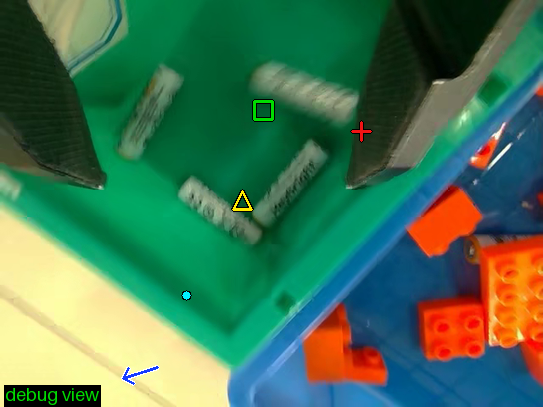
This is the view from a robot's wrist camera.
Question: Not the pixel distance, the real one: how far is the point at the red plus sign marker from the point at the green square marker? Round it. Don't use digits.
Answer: four inches

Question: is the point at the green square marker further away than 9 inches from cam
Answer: no

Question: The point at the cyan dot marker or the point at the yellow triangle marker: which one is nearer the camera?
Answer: the point at the cyan dot marker

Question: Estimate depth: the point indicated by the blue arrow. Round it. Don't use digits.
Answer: nine inches

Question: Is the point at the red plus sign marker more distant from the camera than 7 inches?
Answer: no

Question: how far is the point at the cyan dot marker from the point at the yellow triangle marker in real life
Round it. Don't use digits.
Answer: three inches

